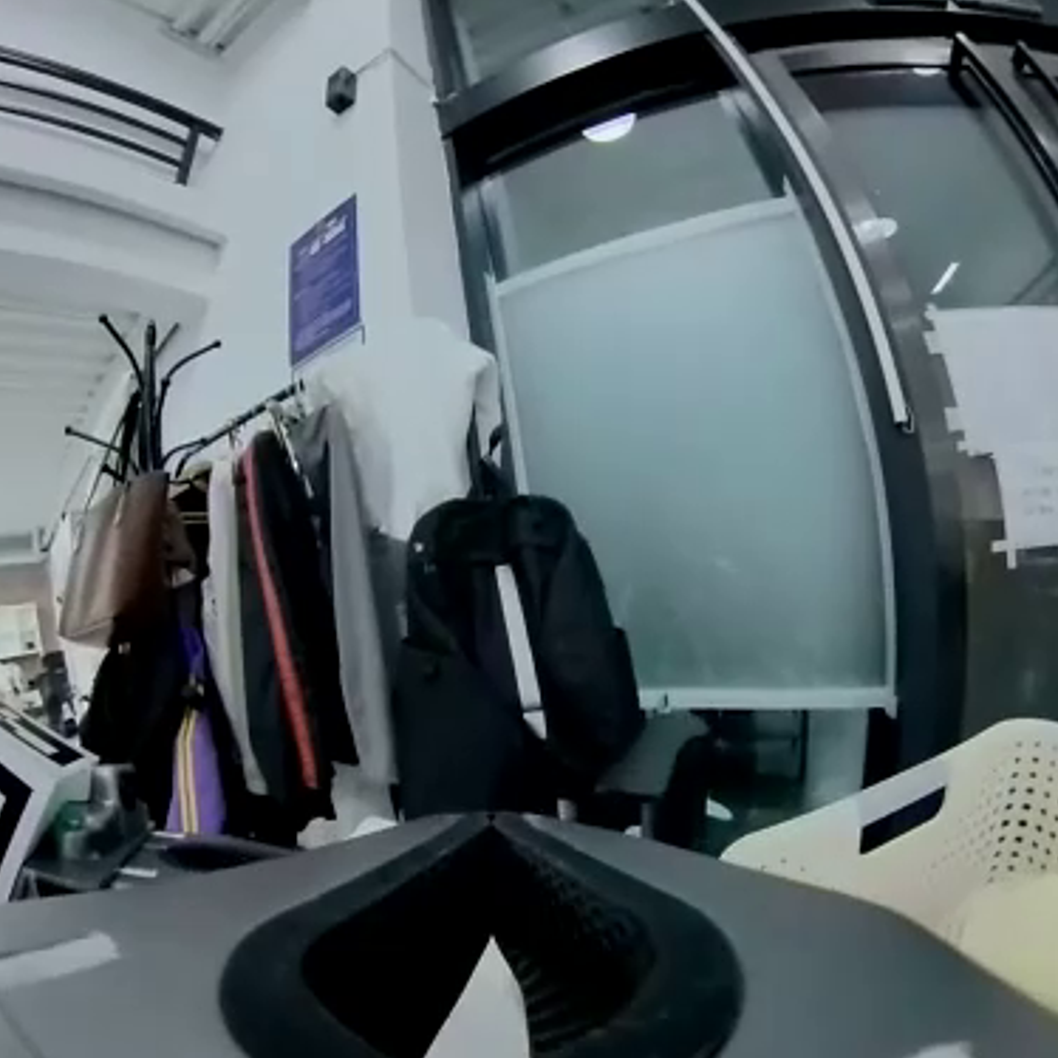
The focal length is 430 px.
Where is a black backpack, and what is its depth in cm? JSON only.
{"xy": [479, 742], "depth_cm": 47.8}
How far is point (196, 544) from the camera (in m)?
0.833
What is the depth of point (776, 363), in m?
0.819
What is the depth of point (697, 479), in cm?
95.1
